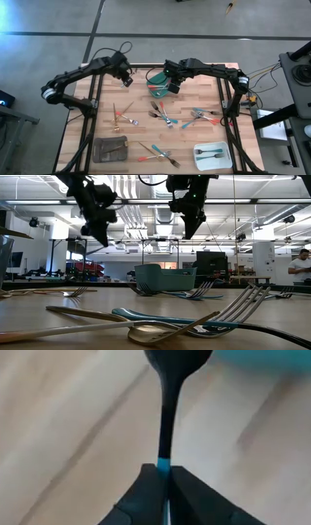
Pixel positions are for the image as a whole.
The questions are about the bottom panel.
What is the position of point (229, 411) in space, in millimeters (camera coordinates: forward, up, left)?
(272, 21, -59)

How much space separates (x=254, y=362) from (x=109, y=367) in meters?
0.116

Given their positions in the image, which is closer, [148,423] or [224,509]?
[224,509]

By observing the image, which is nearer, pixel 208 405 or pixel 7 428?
pixel 7 428

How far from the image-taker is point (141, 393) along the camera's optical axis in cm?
26.1

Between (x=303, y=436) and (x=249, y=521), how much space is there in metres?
0.235

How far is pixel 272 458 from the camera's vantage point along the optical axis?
276 millimetres

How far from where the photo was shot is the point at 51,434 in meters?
0.247

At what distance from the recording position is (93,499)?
9.81 inches

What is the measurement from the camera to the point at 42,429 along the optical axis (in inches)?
9.69

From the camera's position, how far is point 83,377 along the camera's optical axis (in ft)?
0.834

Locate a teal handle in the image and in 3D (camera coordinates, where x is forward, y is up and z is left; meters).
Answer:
(164, 466), at (0.105, -0.009, -0.002)

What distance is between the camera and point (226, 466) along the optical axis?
0.881 feet

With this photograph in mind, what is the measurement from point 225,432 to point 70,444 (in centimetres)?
12.2

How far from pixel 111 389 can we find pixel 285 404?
144 mm

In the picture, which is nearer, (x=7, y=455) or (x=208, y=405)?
(x=7, y=455)

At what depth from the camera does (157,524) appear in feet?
0.221

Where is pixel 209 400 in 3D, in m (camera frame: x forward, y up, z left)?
(0.270, 0.030, -0.043)
